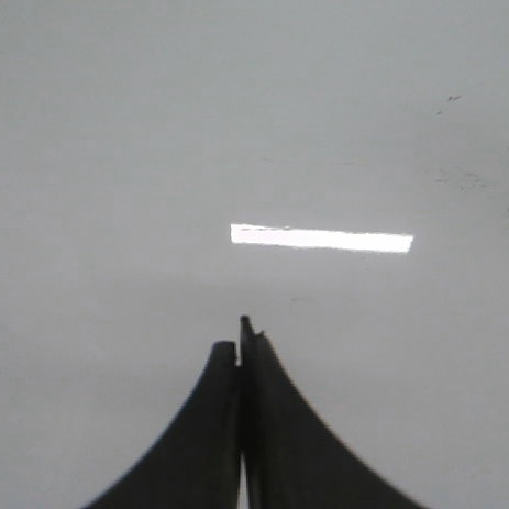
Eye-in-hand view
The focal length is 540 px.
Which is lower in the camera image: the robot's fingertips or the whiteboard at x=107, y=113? The robot's fingertips are lower in the camera image.
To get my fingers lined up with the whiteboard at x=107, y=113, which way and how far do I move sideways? Roughly 9.8 centimeters left for the whiteboard at x=107, y=113.
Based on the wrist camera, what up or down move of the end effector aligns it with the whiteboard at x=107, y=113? Offset is 1.3 centimeters up.
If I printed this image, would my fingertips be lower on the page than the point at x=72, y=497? No.
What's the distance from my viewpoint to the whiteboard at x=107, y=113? The camera is 39.7 centimeters from the whiteboard at x=107, y=113.
